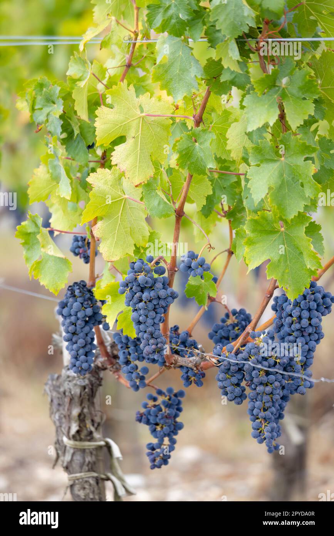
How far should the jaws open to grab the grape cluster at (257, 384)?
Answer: 96 millimeters.
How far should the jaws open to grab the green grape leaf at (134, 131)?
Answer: 104 millimeters.
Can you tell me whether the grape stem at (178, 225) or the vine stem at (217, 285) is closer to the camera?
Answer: The grape stem.
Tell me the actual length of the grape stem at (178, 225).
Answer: 398 millimeters.
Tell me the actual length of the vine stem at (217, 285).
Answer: 192 millimeters.
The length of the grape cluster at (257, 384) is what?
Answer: 173 millimeters.
